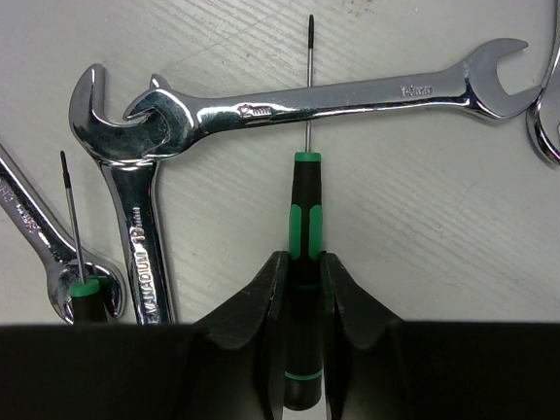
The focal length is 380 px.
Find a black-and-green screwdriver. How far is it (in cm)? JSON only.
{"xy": [303, 359], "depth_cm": 14.5}
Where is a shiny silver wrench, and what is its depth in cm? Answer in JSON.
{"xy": [20, 201], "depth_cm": 14.5}
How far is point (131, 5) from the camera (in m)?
0.14
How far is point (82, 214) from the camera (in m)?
0.15
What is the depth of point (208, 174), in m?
0.15
